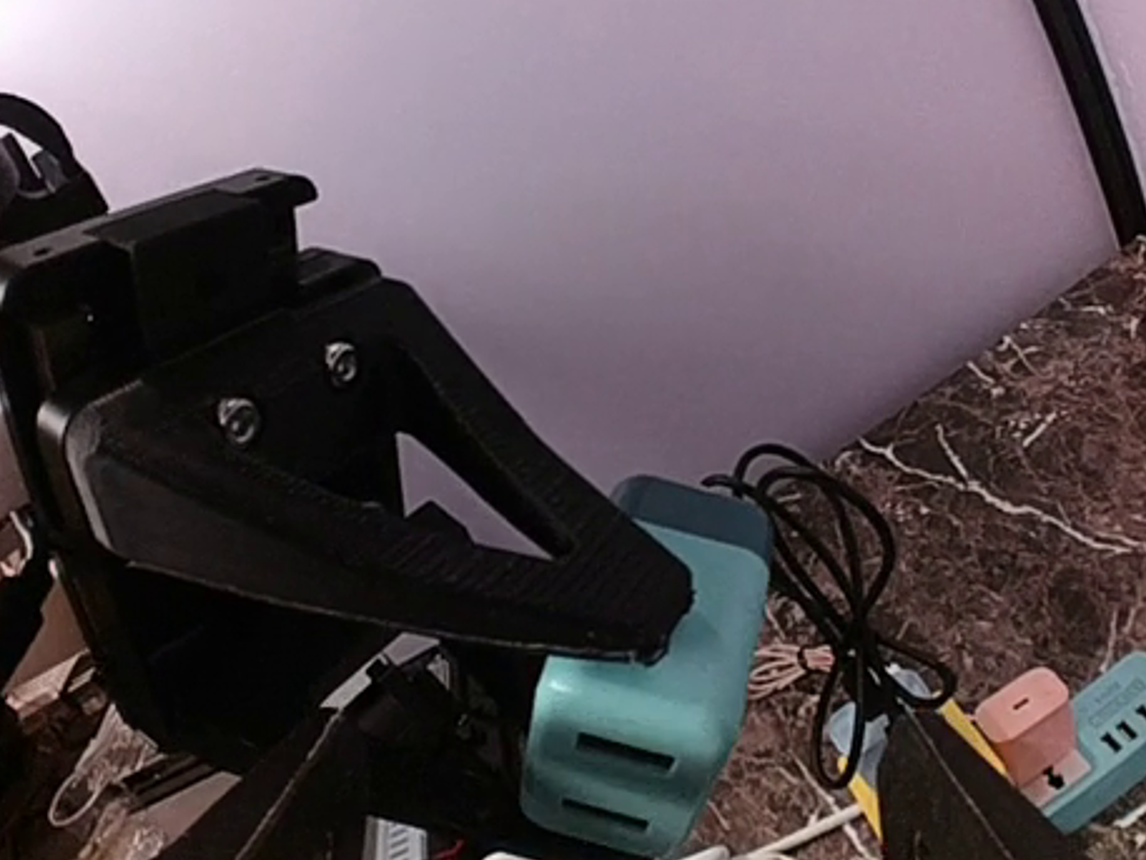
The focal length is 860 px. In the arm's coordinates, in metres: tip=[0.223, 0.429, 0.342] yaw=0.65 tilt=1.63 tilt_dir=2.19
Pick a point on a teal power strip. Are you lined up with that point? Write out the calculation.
Teal power strip: at (1134, 710)
Going straight down, the gripper lands at: (636, 771)
Error right in the picture ≈ 0.113 m
Error up in the picture ≈ 0.174 m
Picture right, in the arm's axes = (cos(yaw), sin(yaw)) = (cos(0.65), sin(0.65)) = (0.796, 0.605)
Picture up, in the arm's axes = (-sin(yaw), cos(yaw)) = (-0.605, 0.796)
Move = error right * picture right + error up * picture up = 0.113 * (0.796, 0.605) + 0.174 * (-0.605, 0.796) = (-0.015, 0.207) m
Goal = tip + move = (0.223, 0.429) + (-0.015, 0.207) = (0.208, 0.636) m
Distance to move = sqrt((-0.015)^2 + 0.207^2) = 0.208 m
Lined up (within 0.02 m)? 0.208 >= 0.02, so no
